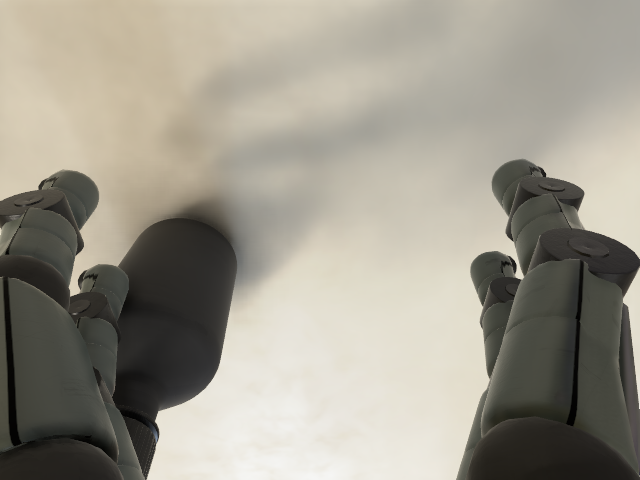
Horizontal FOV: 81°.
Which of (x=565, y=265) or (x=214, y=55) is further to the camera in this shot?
(x=214, y=55)

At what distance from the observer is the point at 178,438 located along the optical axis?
1.004ft

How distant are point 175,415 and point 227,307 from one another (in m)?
0.164

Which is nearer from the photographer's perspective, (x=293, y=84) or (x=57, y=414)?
(x=57, y=414)

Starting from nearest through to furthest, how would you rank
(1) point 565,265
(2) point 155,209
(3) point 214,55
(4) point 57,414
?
(4) point 57,414 < (1) point 565,265 < (3) point 214,55 < (2) point 155,209

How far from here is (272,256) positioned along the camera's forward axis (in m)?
0.230

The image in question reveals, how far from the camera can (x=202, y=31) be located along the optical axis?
0.557ft

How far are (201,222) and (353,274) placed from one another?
0.326 feet

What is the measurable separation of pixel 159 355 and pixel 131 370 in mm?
10

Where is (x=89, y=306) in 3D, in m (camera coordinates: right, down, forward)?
(-0.073, 0.021, 0.118)

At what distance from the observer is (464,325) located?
274mm

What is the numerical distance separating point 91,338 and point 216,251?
9.4cm

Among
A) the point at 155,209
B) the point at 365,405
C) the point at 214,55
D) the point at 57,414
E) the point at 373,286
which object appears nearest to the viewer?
the point at 57,414

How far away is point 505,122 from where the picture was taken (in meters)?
0.203

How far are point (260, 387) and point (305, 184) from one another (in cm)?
16.7

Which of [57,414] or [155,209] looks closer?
[57,414]

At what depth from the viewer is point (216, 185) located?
205mm

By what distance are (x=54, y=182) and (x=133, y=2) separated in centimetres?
10.1

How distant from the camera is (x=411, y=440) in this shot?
0.337 m

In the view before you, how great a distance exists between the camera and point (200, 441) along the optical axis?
0.311 m

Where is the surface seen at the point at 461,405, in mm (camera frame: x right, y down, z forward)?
(121, 141, 319)

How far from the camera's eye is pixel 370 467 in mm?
352

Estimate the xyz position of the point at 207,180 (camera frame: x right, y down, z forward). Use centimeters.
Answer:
(-6.1, -3.2, 20.3)
